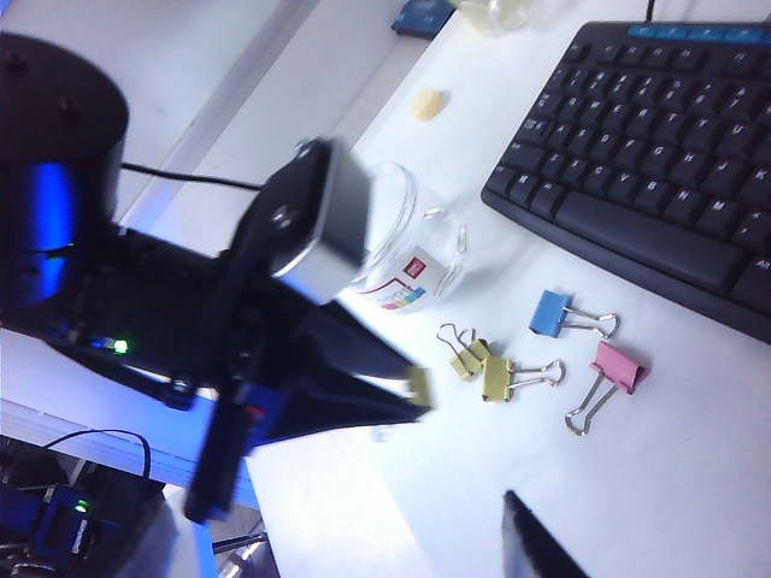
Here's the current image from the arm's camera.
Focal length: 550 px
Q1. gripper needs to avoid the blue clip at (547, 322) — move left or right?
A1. left

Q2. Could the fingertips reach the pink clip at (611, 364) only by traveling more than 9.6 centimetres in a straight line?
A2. yep

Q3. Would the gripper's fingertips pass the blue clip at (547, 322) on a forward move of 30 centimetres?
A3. yep

